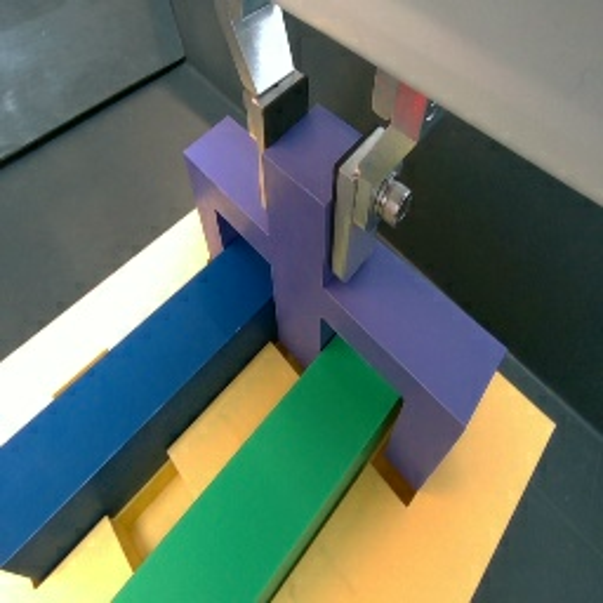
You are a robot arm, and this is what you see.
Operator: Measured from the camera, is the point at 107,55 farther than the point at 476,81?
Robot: Yes.
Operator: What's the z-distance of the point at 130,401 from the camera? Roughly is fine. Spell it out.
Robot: Seventeen centimetres.
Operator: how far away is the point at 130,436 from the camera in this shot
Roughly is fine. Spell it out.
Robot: Sixteen centimetres.
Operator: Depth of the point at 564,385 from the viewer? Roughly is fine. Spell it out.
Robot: Twenty-five centimetres.
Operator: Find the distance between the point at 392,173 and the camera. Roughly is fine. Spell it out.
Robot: Eleven centimetres.
